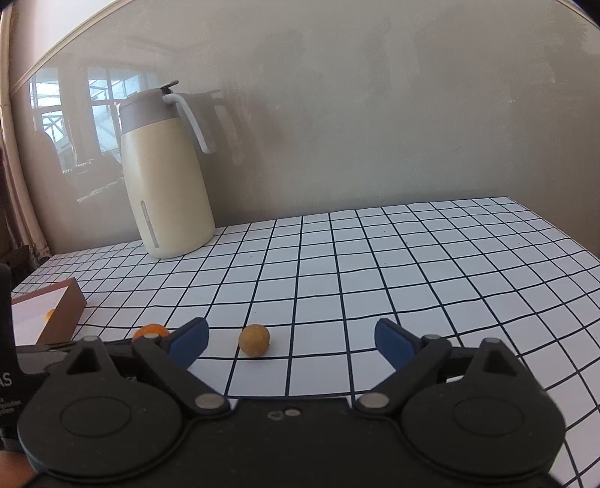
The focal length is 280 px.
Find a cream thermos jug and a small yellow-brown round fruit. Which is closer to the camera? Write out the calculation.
Cream thermos jug: at (161, 166), depth ~ 36.8 cm
Small yellow-brown round fruit: at (255, 338), depth ~ 21.2 cm
Compare the depths: 21.2 < 36.8
Closer: small yellow-brown round fruit
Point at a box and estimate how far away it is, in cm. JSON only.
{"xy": [63, 297], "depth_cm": 27.1}
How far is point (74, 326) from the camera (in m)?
0.283
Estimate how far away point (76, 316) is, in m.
0.294
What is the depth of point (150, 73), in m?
0.410
